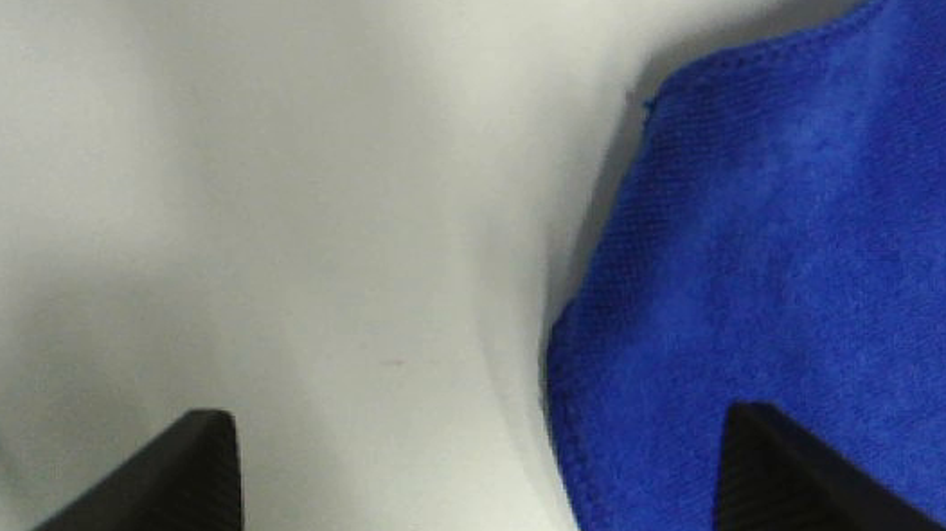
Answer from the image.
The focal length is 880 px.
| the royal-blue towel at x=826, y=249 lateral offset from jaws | 6.8 centimetres to the right |
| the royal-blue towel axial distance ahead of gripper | 5.7 centimetres |
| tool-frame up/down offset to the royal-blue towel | 1.0 centimetres up |
